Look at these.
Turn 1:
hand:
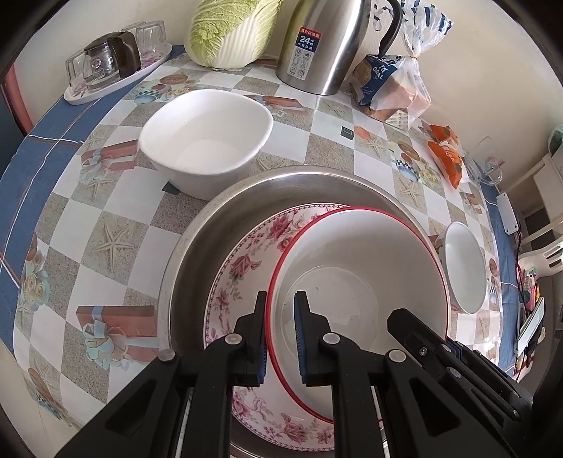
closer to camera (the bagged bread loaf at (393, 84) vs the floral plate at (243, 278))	The floral plate
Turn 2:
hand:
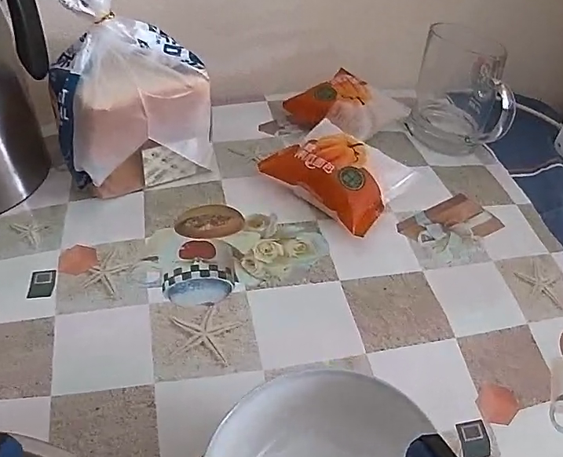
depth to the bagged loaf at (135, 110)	333 mm
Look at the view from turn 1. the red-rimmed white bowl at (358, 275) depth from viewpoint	157 mm
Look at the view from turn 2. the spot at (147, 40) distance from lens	351 mm
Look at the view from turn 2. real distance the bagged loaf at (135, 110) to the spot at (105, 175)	61 mm
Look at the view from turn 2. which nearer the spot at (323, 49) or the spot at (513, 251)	The spot at (513, 251)
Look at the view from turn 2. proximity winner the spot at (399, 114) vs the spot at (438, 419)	The spot at (438, 419)
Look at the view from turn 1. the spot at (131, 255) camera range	164 mm
